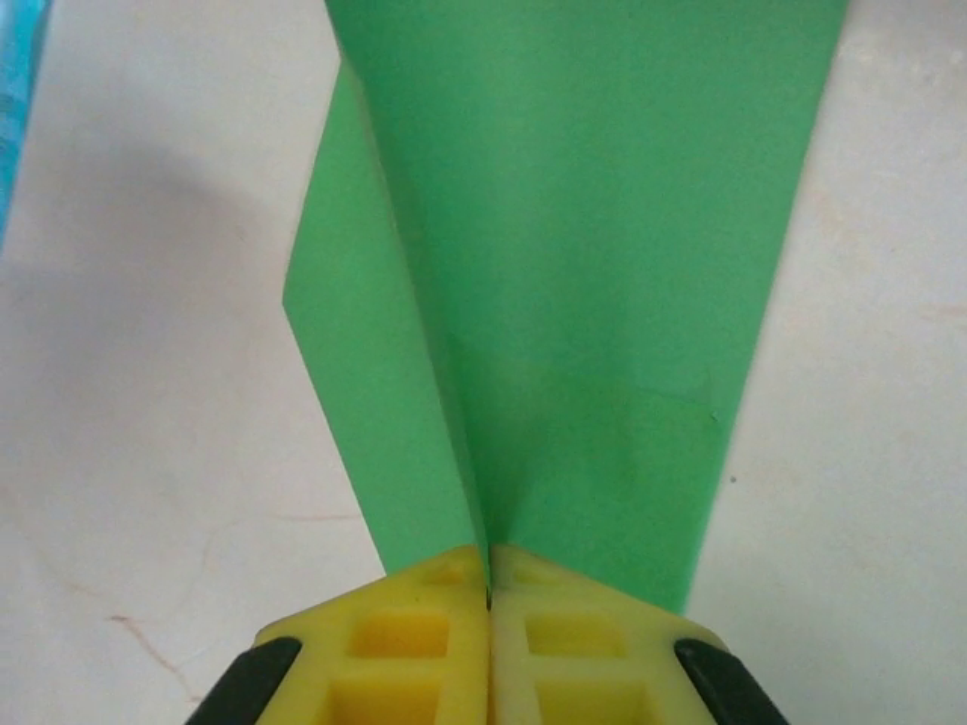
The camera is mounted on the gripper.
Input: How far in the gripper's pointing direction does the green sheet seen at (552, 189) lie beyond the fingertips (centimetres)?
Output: 3.8 centimetres forward.
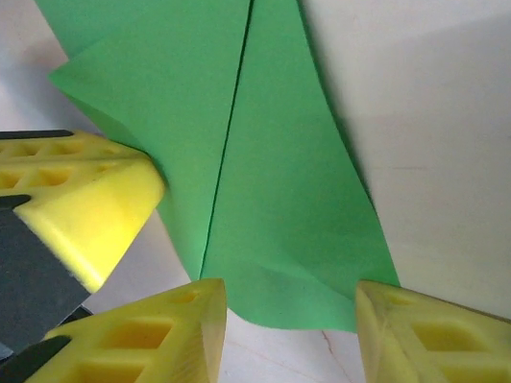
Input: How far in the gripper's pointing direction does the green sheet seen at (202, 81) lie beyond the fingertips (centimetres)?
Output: 2.2 centimetres forward.
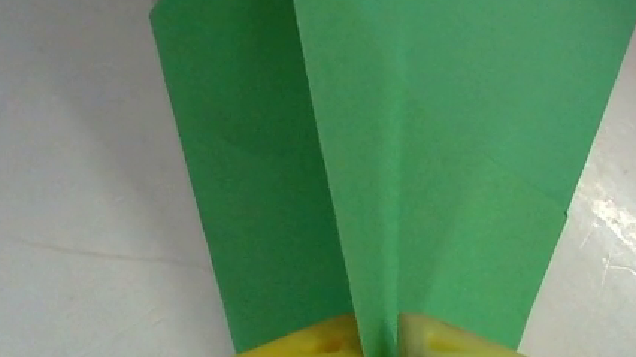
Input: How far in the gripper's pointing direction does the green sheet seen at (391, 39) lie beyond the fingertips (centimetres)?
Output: 5.4 centimetres forward.
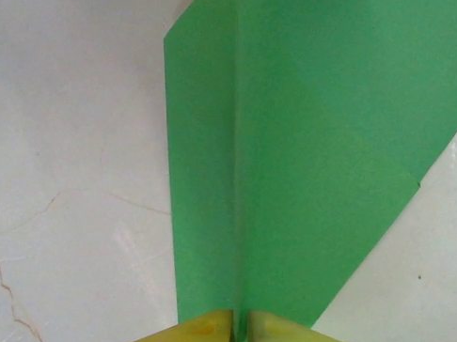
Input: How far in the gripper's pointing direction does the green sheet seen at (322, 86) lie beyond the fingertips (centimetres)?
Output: 4.2 centimetres forward.
